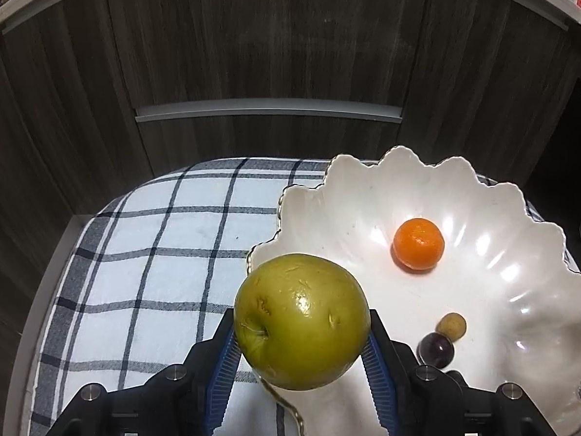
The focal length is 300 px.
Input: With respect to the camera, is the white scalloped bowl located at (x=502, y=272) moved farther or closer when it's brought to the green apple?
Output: closer
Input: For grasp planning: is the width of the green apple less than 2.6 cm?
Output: no
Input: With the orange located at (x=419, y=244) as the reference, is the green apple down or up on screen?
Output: down
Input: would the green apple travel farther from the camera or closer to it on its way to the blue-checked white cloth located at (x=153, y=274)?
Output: farther
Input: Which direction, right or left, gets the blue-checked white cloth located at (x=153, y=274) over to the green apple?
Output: right
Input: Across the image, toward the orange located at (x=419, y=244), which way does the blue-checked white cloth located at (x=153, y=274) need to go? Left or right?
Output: right
